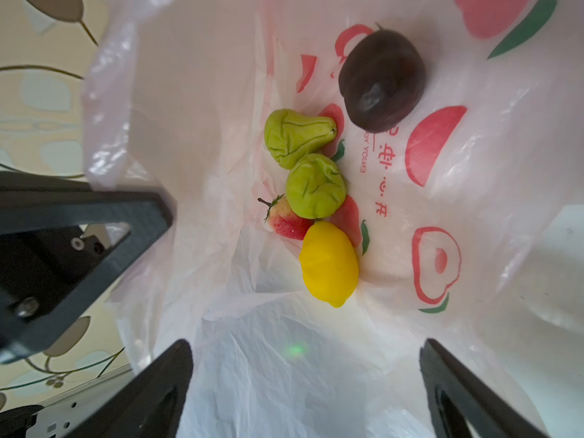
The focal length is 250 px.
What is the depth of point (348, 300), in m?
0.293
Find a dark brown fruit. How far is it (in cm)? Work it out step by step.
Position in the image: (381, 79)
Opposite edges: (352, 49), (409, 113)
Size in the image = √((409 - 352)² + (113 - 49)²) = 86 px
Physical size ≈ 6.0 cm
Depth = focal length · physical size / size in the image = 250 · 6.0 / 86 = 17.4 cm
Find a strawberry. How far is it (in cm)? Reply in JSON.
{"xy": [285, 222], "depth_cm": 29.5}
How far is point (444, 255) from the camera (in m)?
0.193
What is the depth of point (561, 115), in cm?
12.7
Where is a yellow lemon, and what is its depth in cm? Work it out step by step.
Position in the image: (328, 263)
Opposite edges: (313, 295), (344, 233)
Size in the image = √((344 - 313)² + (295 - 233)²) = 69 px
Physical size ≈ 7.3 cm
Depth = focal length · physical size / size in the image = 250 · 7.3 / 69 = 26.4 cm
